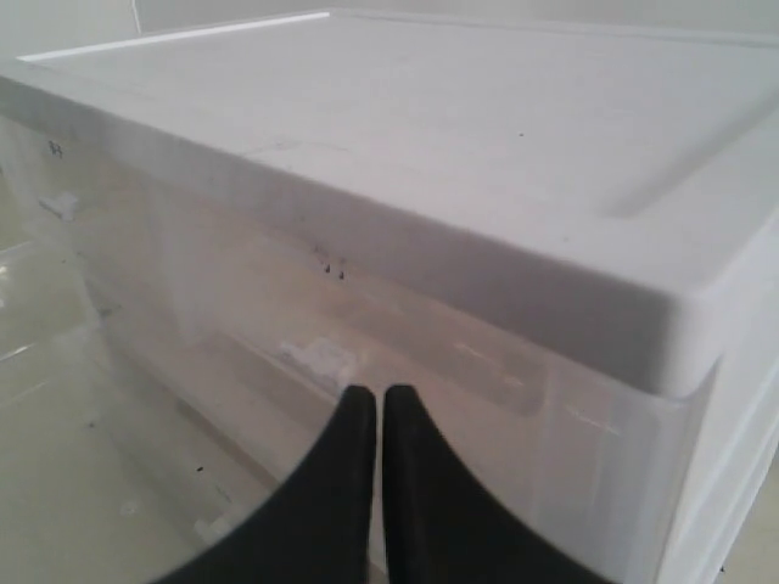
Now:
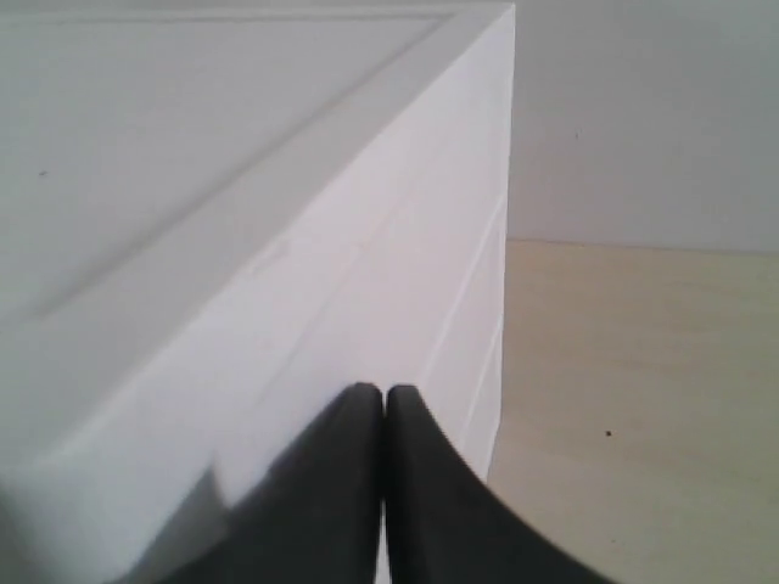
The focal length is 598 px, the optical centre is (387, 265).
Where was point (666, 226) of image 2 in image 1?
out of view
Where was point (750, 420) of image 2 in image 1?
out of view
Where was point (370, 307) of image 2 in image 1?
out of view
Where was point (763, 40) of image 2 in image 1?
out of view
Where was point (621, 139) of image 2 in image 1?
out of view
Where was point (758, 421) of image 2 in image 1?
out of view
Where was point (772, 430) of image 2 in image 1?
out of view
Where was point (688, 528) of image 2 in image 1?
out of view
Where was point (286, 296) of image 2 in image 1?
out of view
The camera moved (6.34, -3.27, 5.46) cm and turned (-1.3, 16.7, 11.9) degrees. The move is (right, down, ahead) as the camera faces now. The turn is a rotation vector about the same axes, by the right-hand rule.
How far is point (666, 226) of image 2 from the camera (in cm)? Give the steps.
In image 1: out of view, so can't triangulate
Estimated depth ≈ 48.9 cm
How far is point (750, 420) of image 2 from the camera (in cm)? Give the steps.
In image 1: out of view, so can't triangulate
Estimated depth ≈ 33.1 cm
